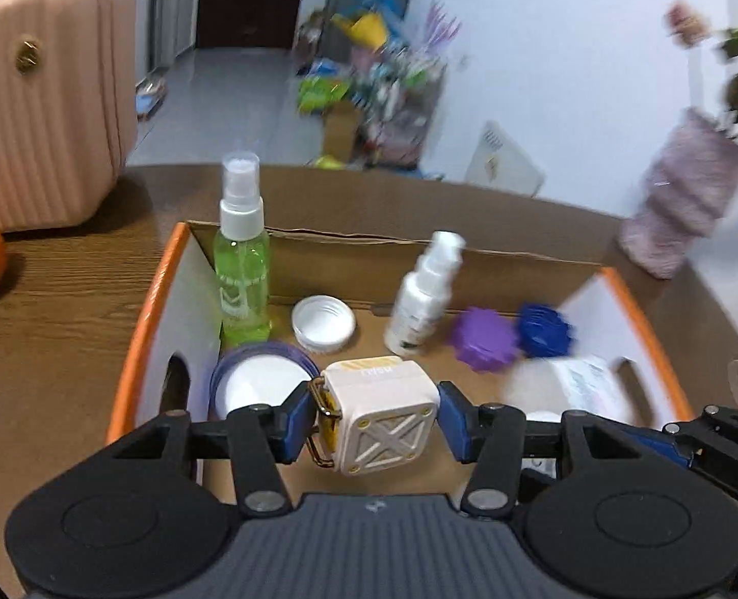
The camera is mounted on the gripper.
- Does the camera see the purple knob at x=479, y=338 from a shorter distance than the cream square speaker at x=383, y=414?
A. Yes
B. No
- B
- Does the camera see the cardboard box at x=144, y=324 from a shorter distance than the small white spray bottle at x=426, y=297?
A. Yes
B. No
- A
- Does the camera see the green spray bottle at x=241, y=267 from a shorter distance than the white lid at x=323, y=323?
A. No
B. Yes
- B
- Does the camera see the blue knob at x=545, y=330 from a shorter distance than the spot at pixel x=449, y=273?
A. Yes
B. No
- B
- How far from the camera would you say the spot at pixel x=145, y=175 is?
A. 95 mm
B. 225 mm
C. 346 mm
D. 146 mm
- C
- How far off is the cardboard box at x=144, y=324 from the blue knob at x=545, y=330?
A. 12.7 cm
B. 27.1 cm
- B
